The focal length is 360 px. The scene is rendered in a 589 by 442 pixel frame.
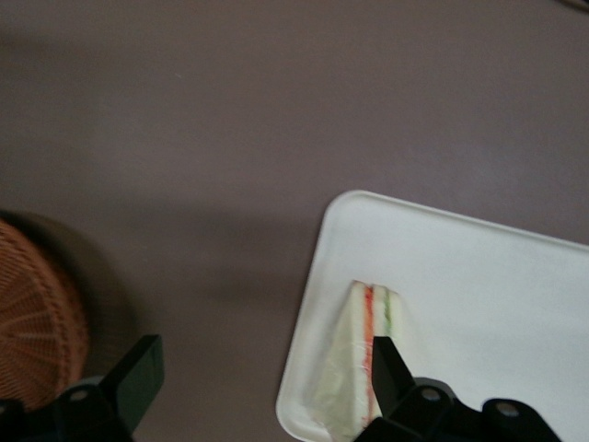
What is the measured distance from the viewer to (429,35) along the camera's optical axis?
1.105 ft

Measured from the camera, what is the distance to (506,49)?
0.330 metres

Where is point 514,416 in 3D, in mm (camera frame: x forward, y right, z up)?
(92, 56, -49)

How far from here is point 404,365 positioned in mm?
122

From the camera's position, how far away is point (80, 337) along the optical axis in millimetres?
352

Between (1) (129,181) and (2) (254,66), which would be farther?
(1) (129,181)

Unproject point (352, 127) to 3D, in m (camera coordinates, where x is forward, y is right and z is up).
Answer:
(0.351, 0.055, 0.097)

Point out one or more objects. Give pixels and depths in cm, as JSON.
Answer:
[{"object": "sandwich", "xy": [355, 359], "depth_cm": 33.7}, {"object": "tray", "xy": [479, 304], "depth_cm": 34.8}, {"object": "basket", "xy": [38, 322], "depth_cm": 38.6}]

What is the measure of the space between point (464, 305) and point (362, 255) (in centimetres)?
11.1

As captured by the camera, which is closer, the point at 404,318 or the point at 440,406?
the point at 440,406

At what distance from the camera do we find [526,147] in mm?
334

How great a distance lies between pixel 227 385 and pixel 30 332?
0.732ft

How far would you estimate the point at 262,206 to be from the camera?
36.7cm

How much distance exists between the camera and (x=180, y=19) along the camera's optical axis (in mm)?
363

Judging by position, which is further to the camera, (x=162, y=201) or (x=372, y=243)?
(x=162, y=201)

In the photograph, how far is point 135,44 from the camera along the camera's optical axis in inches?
14.55

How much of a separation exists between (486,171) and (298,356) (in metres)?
0.262

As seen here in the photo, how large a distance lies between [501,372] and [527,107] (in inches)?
10.12
